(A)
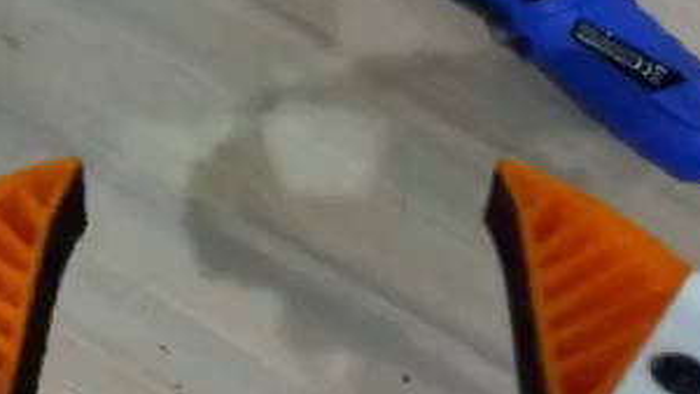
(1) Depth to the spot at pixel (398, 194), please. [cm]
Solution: roughly 41.3 centimetres
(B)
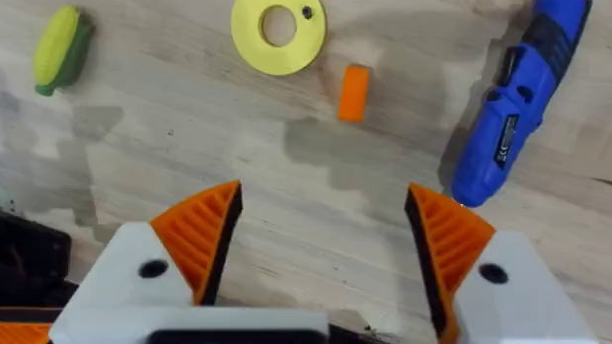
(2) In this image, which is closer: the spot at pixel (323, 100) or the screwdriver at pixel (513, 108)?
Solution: the screwdriver at pixel (513, 108)
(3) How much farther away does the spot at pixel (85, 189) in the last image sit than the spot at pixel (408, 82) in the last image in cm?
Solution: roughly 8.0 centimetres
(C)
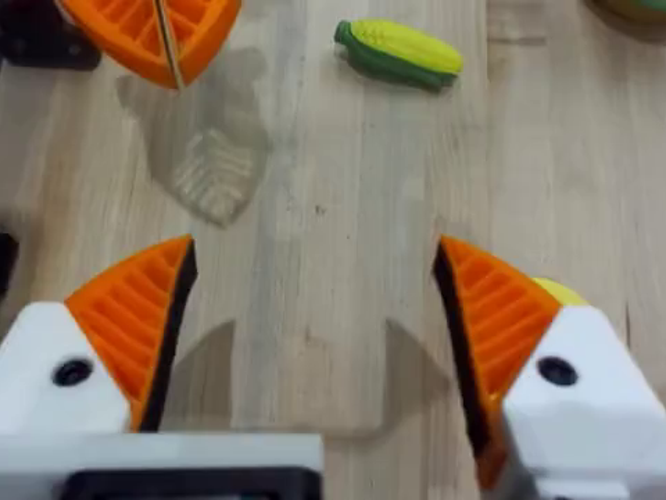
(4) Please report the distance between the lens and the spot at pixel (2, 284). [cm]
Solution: roughly 31.6 centimetres
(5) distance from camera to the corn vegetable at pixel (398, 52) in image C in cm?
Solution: roughly 35.3 centimetres
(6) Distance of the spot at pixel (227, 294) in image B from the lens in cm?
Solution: roughly 45.9 centimetres
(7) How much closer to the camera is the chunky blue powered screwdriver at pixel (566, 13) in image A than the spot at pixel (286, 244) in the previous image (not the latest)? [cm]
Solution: 6.2 centimetres
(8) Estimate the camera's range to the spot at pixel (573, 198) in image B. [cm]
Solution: roughly 37.4 centimetres
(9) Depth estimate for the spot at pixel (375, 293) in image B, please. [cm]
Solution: roughly 43.7 centimetres
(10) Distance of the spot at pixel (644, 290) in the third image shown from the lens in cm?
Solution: roughly 35.3 centimetres
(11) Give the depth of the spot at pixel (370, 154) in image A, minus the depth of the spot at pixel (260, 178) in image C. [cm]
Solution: 5.6 centimetres
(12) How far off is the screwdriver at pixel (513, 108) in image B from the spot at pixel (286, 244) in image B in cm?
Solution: roughly 27.5 centimetres
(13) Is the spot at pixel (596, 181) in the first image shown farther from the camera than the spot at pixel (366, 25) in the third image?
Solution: yes
